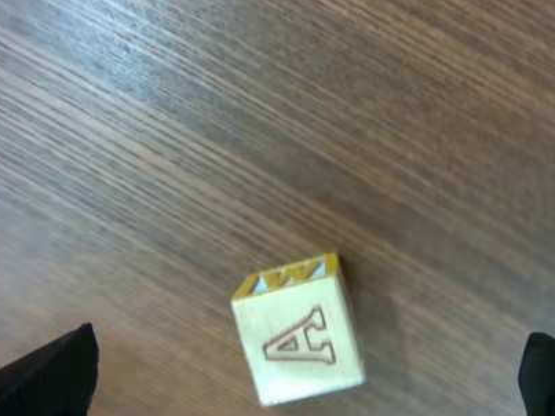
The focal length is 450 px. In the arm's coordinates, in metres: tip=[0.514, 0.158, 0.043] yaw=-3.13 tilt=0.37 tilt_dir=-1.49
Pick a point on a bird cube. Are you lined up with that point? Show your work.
Bird cube: at (292, 314)
Going straight down, the gripper lands at: (311, 311)
Offset right in the image ≈ -0.005 m
Offset up in the image ≈ -0.001 m
Image right, in the arm's axes = (cos(yaw), sin(yaw)) = (cos(-3.13), sin(-3.13)) = (-1.000, -0.012)
Image up, in the arm's axes = (-sin(yaw), cos(yaw)) = (0.012, -1.000)
Move = offset right × image right + offset up × image up = -0.005 × (-1.000, -0.012) + (-0.001) × (0.012, -1.000) = (0.005, 0.001) m
Target = tip + move = (0.514, 0.158) + (0.005, 0.001) = (0.519, 0.159) m
Length of the move = √(0.005² + 0.001²) = 0.005 m
Lined up (within 0.02 m)? 0.005 < 0.02, so yes
